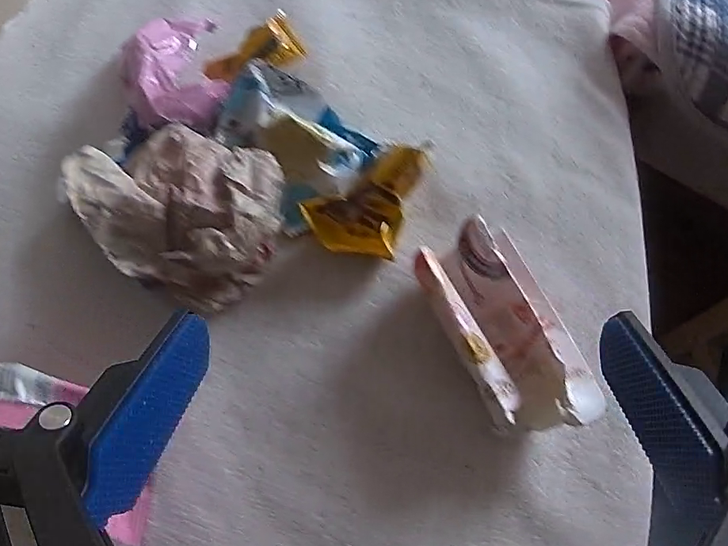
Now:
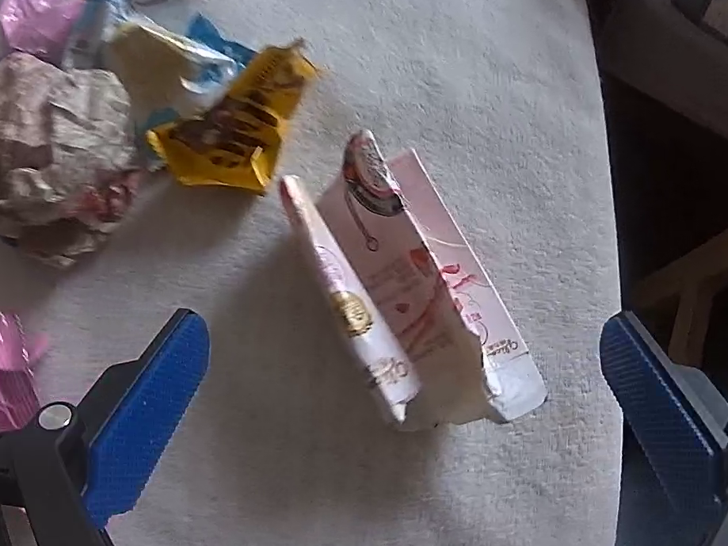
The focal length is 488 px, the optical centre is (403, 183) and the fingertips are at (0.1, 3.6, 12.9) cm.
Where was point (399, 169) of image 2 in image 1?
[495, 244]
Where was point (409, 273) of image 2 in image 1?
[509, 320]
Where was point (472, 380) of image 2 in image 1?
[550, 399]
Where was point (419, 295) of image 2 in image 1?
[515, 337]
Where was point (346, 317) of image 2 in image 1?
[472, 350]
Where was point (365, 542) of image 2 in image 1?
[466, 527]
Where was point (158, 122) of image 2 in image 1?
[302, 197]
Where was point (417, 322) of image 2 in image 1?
[512, 357]
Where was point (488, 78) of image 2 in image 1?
[554, 173]
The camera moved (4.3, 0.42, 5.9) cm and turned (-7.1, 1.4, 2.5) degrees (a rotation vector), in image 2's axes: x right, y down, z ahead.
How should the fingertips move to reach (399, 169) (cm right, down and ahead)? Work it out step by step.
In image 1: (495, 244)
Lens distortion: small
Without the rotation = (495, 244) rotated by (7.1, -1.4, -2.5) degrees = (483, 179)
Disparity in x = 483 - 399 = 84 px
Pixels from centre = 483 - 403 = 80 px
Depth = (focal length · move right - pixels from centre · move ahead) / disparity = (488 · 4.3 - 80 · 5.9) / 84 = (2098.4 - 472) / 84 = 1626.4 / 84 = 19.4 cm
Right of the camera = (x - centre x) · depth / focal length = (399 - 403) · 19.4 / 488 = -0.2 cm
Down from the camera = (y - centre y) · depth / focal length = (169 - 183) · 19.4 / 488 = -0.6 cm
From the fingertips = (right, down, depth) - fingertips = (-0.2, -0.6, 19.4) - (0.1, 3.6, 12.9) = (-0.3, -4.2, 6.5) cm
Would the fingertips close on that exact spot? no
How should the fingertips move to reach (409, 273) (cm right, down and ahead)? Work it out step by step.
In image 1: (509, 320)
Lens distortion: too large to triangulate
Depth ≈ 15.3 cm
Right of the camera = (x - centre x) · depth / focal length = (409 - 403) · 15.3 / 488 = 0.2 cm
Down from the camera = (y - centre y) · depth / focal length = (273 - 183) · 15.3 / 488 = 2.8 cm
From the fingertips = (right, down, depth) - fingertips = (0.2, 2.8, 15.3) - (0.1, 3.6, 12.9) = (0.1, -0.8, 2.4) cm
Would the fingertips close on that exact spot? no
